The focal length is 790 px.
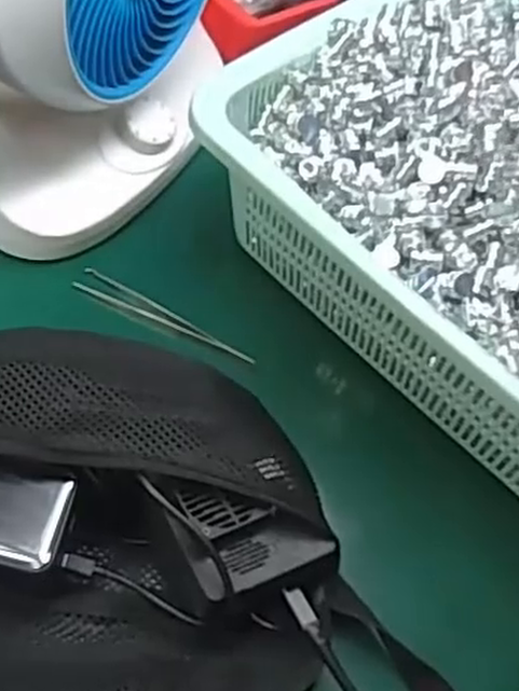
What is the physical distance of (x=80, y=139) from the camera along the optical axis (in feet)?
1.702

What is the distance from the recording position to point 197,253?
56.9 cm

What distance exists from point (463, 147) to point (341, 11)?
15.2 cm

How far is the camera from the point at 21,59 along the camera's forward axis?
1.399ft

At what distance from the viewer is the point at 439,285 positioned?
0.420 m

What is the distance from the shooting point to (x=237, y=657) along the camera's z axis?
1.291ft

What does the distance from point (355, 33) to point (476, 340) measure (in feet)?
0.726

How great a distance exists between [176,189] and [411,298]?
8.72 inches

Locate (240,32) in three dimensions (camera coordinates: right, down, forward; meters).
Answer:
(-0.018, -0.246, 0.610)

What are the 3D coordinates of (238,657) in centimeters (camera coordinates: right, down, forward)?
(-1.2, 15.0, 39.3)

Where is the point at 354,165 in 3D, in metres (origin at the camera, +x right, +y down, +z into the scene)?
(0.052, -0.106, 0.465)

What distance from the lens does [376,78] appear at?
1.577 ft

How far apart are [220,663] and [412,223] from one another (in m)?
0.245

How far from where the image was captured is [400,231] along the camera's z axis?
0.437 meters

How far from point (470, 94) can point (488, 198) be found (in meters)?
0.076

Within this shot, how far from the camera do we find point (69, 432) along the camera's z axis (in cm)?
38.4

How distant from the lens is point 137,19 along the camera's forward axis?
1.540 ft
